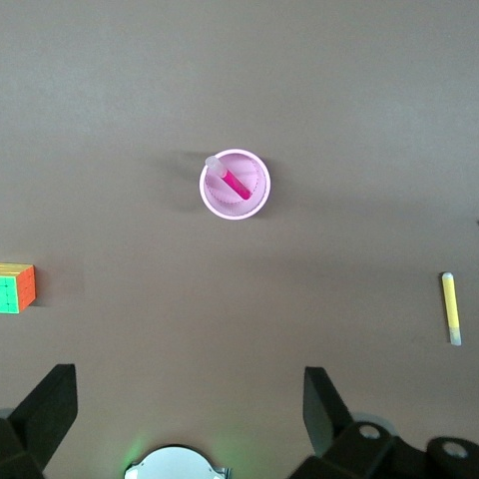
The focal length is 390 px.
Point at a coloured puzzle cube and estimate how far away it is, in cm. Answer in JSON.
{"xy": [6, 289], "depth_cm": 57.0}
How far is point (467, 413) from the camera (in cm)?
69.5
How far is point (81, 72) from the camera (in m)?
0.548
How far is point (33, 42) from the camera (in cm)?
53.8
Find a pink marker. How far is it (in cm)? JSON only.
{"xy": [213, 162], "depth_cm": 47.4}
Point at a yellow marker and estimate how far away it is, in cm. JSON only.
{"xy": [447, 278], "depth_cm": 62.2}
